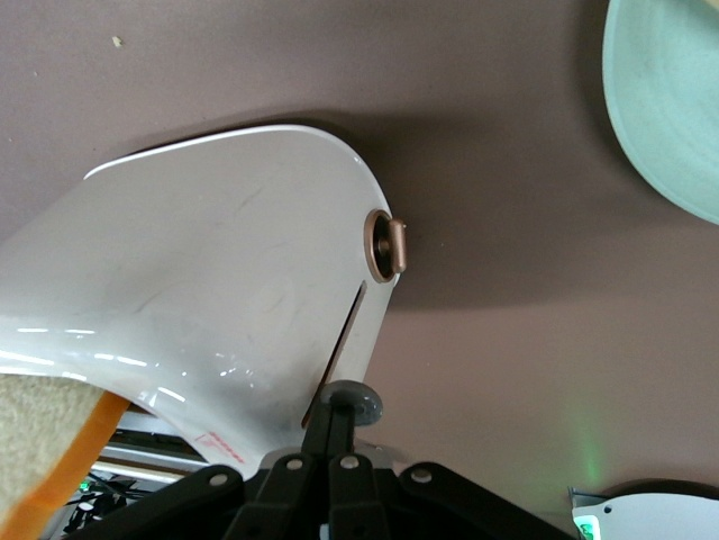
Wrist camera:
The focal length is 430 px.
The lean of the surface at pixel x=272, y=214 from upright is 0 degrees.
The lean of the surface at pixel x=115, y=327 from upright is 28 degrees.
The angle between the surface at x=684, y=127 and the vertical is 69 degrees.
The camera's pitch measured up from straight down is 46 degrees.
